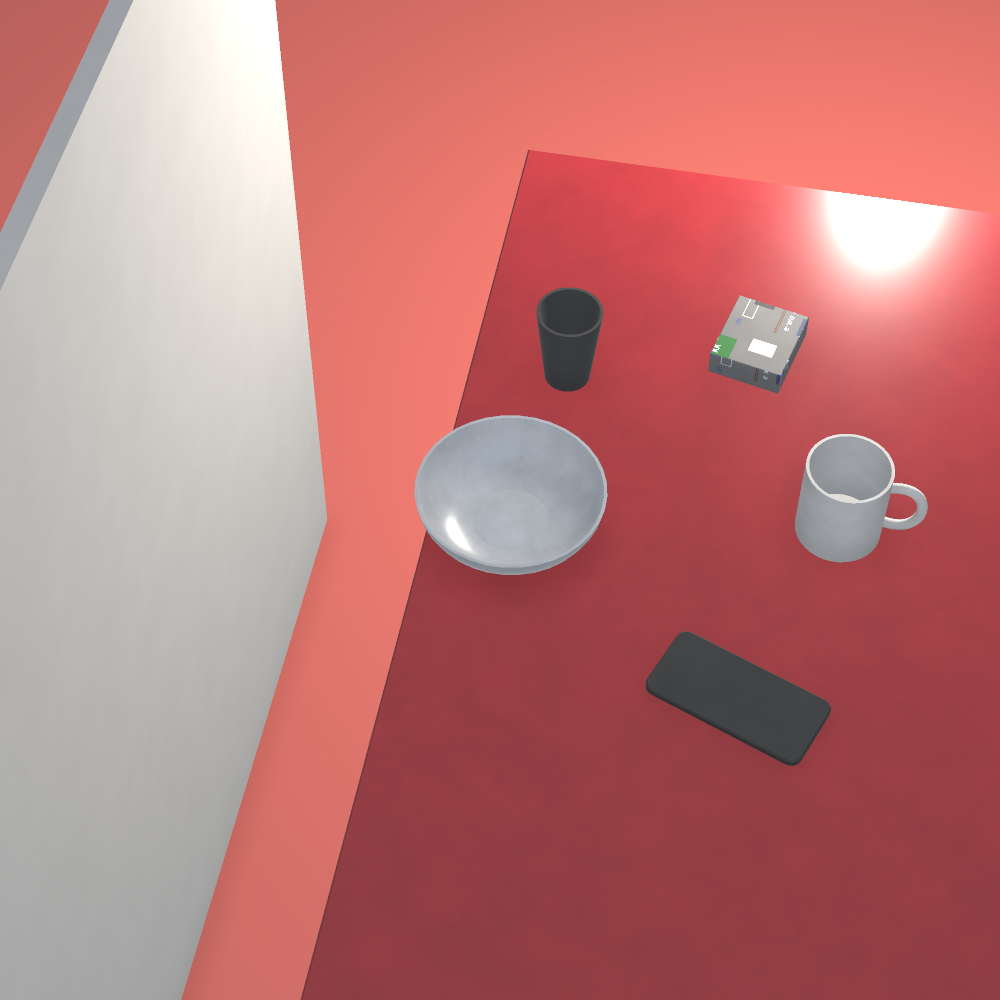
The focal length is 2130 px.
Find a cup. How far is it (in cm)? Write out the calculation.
Location: (568, 336)
Opposite edges: (553, 387), (575, 288)
Size in the image = sqrt((575 - 553)^2 + (387 - 288)^2) = 101 px
Real size: about 10.4 cm
Depth = focal length * real size / size in the image = 2130 * 10.4 / 101 = 219.3 cm
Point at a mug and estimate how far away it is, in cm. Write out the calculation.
Location: (852, 480)
Opposite edges: (816, 444), (877, 543)
Size in the image = sqrt((877 - 816)^2 + (543 - 444)^2) = 116 px
Real size: about 11.1 cm
Depth = focal length * real size / size in the image = 2130 * 11.1 / 116 = 203.8 cm
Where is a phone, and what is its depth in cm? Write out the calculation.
Location: (738, 698)
Opposite edges: (661, 659), (815, 736)
Size in the image = sqrt((815 - 661)^2 + (736 - 659)^2) = 172 px
Real size: about 15.5 cm
Depth = focal length * real size / size in the image = 2130 * 15.5 / 172 = 191.9 cm
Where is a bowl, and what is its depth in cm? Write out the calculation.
Location: (510, 494)
Opposite edges: (415, 495), (606, 495)
Size in the image = 606 - 415 = 191 px
Real size: about 18.1 cm
Depth = focal length * real size / size in the image = 2130 * 18.1 / 191 = 201.8 cm
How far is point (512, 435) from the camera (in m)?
2.07
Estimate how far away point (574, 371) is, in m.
2.12
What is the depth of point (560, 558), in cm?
196.2
